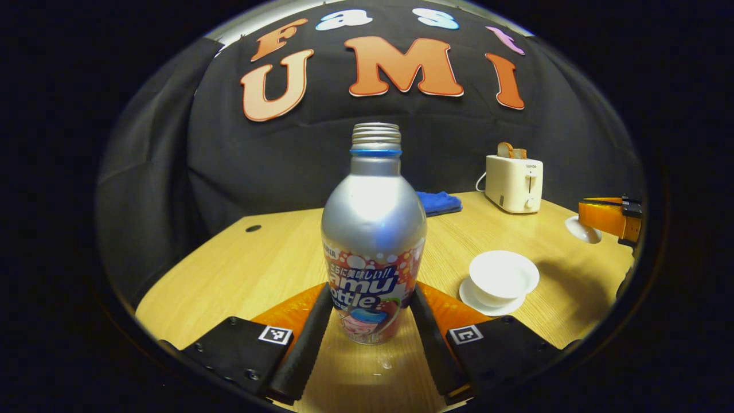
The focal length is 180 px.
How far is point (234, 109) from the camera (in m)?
0.44
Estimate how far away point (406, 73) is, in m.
0.38
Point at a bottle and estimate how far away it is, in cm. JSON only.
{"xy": [373, 218], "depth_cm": 8.0}
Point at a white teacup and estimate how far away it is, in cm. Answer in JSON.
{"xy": [503, 288], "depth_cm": 12.4}
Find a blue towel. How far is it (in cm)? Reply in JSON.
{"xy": [439, 202], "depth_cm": 46.0}
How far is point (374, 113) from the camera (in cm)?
45.5
